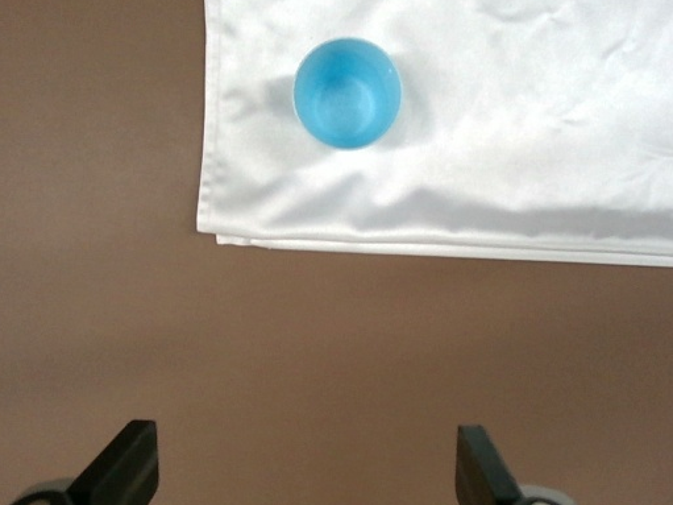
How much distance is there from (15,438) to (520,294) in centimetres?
49.1

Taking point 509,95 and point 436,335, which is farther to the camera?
point 436,335

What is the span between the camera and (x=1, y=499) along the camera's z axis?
488 millimetres

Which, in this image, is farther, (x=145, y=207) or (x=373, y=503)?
(x=373, y=503)

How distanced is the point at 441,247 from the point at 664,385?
25.8 centimetres

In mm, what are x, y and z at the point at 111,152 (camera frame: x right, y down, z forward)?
(-193, -86, 438)

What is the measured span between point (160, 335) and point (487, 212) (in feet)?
1.03

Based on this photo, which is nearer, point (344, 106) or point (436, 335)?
point (344, 106)

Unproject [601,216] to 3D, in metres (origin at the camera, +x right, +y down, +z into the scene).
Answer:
(0.234, -0.031, 0.448)

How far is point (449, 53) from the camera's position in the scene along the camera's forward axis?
1.404 feet

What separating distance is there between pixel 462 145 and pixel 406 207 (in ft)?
0.24

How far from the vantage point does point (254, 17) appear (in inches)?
16.57

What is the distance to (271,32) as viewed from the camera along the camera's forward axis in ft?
1.39

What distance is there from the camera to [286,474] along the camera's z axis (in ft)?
1.60

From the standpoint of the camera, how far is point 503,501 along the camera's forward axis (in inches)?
4.48

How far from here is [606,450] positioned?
1.605ft

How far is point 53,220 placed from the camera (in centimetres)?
44.6

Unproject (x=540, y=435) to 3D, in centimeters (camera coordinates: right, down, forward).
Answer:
(19.6, 17.6, 48.6)

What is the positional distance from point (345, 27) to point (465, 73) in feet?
0.35

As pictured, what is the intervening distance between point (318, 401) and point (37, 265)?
280mm

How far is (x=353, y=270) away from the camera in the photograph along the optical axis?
1.500ft
